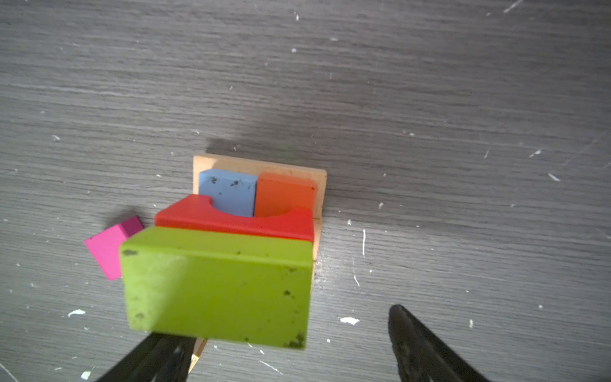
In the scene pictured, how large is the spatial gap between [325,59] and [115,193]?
0.500ft

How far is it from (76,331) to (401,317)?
0.799 ft

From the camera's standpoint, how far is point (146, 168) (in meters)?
0.135

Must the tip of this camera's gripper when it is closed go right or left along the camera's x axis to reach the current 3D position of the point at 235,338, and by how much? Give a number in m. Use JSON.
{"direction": "left", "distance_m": 0.018}

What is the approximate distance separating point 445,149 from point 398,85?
0.043 metres

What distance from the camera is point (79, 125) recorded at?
0.132m

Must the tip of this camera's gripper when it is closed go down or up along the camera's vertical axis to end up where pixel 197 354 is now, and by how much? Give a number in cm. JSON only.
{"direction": "down", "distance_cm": 5.8}

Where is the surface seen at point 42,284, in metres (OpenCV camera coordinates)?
(-0.194, 0.066, 0.164)

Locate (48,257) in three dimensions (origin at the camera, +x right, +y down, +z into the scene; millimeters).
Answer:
(-182, 45, 157)

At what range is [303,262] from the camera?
6.3 cm

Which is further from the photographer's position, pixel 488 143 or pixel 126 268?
pixel 488 143

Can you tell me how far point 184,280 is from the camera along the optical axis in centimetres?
6.6

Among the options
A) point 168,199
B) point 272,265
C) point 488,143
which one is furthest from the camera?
point 168,199

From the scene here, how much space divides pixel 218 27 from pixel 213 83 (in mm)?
26

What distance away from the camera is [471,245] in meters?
0.132

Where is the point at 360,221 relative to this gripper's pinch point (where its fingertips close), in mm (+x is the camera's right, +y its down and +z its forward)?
(42, -33, 39)

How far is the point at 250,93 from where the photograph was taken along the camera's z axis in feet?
0.393

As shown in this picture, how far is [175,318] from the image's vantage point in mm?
69

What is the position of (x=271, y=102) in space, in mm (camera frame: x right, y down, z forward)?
(-13, -47, 120)

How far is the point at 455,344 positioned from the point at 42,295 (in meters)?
0.311

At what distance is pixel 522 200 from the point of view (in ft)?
0.402

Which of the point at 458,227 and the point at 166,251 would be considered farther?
the point at 458,227

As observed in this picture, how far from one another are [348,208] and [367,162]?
0.028m

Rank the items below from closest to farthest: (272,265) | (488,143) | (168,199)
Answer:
(272,265) → (488,143) → (168,199)

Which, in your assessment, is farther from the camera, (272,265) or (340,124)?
(340,124)

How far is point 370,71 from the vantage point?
4.44 inches

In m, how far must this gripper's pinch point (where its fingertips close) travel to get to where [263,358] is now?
0.100
